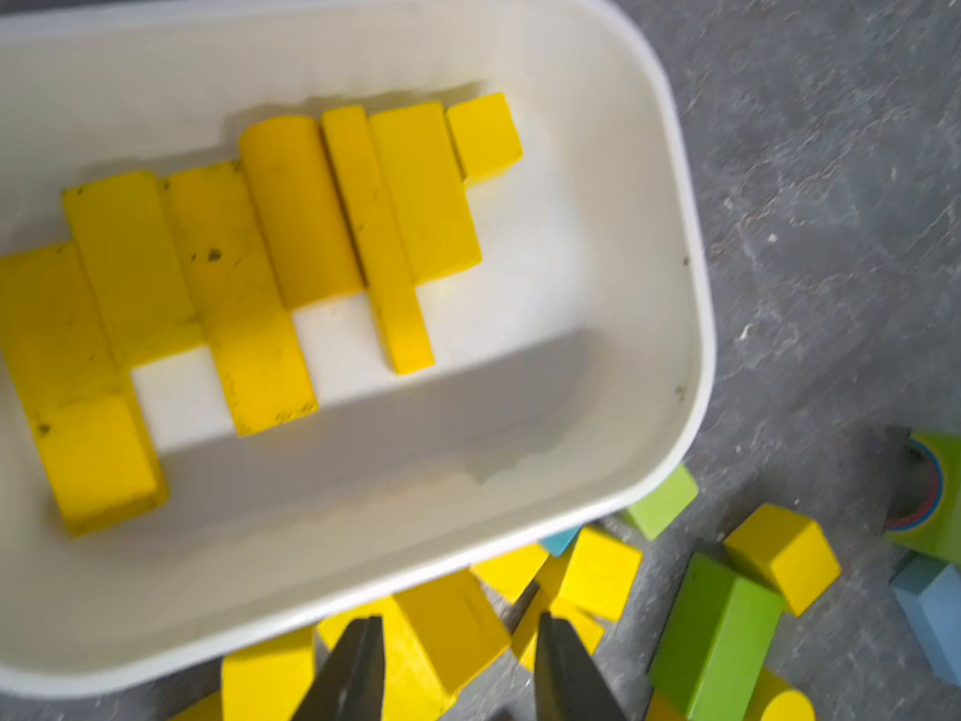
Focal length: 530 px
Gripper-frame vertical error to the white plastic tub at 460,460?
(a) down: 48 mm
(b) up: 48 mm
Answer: (a) down: 48 mm
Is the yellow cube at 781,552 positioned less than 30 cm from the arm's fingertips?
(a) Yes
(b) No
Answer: (a) Yes
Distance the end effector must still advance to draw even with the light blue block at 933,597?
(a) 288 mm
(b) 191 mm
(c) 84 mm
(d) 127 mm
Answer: (d) 127 mm
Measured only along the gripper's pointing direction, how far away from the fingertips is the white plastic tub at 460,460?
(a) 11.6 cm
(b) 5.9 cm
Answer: (a) 11.6 cm
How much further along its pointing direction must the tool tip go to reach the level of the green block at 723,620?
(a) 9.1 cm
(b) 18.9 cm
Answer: (a) 9.1 cm
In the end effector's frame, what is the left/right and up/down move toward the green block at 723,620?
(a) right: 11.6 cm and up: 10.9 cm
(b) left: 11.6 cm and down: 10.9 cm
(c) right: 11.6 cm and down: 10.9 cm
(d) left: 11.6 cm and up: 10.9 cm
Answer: (c) right: 11.6 cm and down: 10.9 cm
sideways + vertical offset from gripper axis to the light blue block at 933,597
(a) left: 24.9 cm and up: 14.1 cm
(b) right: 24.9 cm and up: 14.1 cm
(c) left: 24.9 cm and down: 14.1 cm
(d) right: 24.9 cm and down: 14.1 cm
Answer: (d) right: 24.9 cm and down: 14.1 cm
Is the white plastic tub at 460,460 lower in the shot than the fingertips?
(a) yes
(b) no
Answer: (b) no
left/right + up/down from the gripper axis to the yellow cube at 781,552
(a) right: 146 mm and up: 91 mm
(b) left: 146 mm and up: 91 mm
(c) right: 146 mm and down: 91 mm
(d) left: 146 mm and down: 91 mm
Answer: (c) right: 146 mm and down: 91 mm
